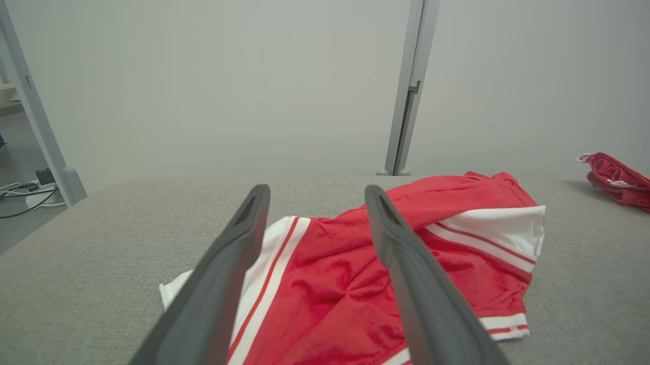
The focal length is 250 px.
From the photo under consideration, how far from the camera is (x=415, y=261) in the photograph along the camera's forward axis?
7.0cm

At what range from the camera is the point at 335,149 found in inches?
28.27

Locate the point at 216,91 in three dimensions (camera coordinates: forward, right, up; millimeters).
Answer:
(633, -279, 216)

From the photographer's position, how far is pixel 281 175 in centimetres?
74.9

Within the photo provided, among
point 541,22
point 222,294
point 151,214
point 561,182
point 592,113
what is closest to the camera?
point 222,294

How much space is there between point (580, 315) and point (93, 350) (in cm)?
40.0

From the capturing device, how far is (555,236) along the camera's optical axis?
29.5 cm

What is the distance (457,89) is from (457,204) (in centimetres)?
51.8

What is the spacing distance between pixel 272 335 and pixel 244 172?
0.616m

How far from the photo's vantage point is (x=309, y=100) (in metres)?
0.652

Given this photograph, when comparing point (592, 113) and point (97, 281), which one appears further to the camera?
point (592, 113)

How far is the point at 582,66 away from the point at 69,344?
42.72 inches

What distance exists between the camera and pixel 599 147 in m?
0.736

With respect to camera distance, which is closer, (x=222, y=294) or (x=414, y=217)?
(x=222, y=294)

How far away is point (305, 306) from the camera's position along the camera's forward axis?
0.200 m

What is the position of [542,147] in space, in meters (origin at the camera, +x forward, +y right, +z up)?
(0.739, 0.663, 0.085)

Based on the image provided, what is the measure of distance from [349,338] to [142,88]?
2.434 ft

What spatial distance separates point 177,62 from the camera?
0.598 m

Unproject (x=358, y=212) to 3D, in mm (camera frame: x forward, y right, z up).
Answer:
(241, 32, -36)

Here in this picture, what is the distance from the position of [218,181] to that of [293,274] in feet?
0.895

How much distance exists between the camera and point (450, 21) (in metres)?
0.580

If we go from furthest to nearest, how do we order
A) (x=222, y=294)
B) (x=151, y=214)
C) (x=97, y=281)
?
(x=151, y=214) > (x=97, y=281) > (x=222, y=294)

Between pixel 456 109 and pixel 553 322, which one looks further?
pixel 456 109
